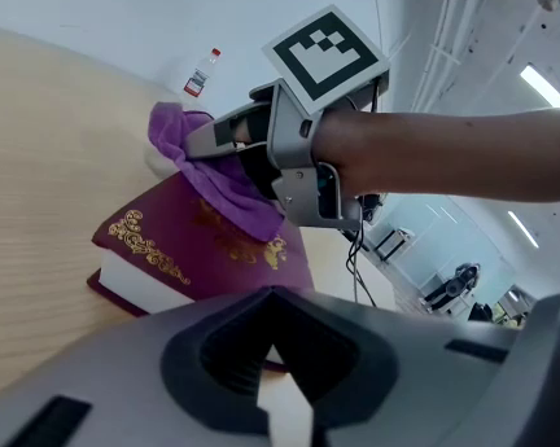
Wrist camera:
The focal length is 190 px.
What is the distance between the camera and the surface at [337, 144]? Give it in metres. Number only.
0.130
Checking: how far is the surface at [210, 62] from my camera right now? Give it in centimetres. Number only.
53.8
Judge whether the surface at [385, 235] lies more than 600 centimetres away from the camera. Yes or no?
no
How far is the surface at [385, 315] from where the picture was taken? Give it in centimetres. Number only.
7.2
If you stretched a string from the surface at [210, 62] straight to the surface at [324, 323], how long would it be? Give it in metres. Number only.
0.821
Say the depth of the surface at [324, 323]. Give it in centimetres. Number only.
7.2
